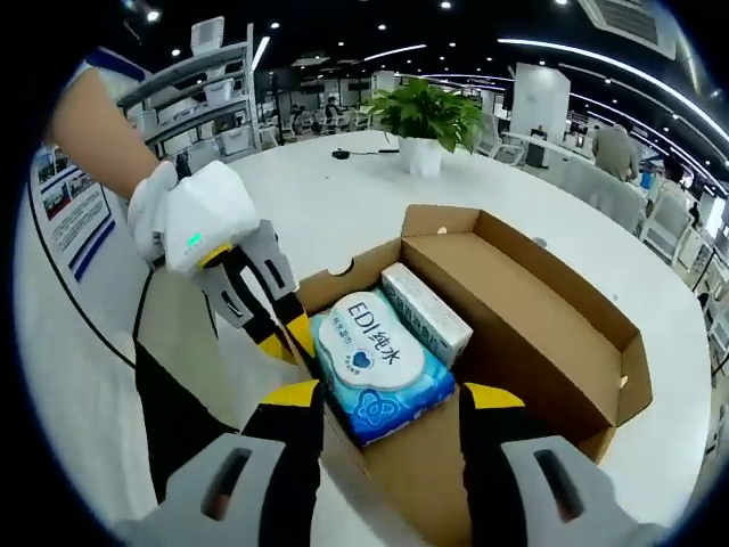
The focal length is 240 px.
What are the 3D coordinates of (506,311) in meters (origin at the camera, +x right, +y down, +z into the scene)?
(0.110, 0.029, 0.192)

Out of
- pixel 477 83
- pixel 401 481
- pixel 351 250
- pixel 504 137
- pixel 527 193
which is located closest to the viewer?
pixel 401 481

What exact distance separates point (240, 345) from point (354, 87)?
6872 mm

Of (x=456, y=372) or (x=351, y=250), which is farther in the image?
(x=351, y=250)

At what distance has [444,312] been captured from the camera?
22.0 cm

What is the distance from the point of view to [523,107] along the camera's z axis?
3.542 m

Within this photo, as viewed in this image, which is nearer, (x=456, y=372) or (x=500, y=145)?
(x=456, y=372)

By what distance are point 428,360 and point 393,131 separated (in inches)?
27.19

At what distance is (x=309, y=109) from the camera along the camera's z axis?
4698 mm

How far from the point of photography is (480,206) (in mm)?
560

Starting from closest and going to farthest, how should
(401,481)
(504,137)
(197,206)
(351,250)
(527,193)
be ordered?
(197,206), (401,481), (351,250), (527,193), (504,137)

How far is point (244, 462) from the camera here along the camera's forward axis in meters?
0.048

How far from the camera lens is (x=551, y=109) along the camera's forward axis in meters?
3.082

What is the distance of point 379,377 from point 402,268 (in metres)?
0.129

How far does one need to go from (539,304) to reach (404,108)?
0.594 m

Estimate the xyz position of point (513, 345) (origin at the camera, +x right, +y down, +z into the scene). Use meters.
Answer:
(0.111, 0.057, 0.177)

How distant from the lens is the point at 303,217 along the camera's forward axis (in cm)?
51.7

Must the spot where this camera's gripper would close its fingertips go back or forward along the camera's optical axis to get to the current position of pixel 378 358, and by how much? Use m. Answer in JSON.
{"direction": "forward", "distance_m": 0.066}

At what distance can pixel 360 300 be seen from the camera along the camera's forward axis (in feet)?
0.801

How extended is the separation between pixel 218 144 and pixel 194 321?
161.6cm

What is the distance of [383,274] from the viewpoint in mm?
267

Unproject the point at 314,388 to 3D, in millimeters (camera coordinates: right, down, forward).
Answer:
(-30, 49, 98)

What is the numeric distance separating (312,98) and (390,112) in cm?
590.5

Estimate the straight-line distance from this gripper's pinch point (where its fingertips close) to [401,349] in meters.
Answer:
0.072

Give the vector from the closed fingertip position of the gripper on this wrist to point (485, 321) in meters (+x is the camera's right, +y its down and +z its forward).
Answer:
(0.080, -0.017, 0.070)

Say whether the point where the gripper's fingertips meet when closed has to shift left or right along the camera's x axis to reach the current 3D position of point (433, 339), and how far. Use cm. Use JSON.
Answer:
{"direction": "right", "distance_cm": 3.7}

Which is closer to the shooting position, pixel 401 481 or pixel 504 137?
pixel 401 481
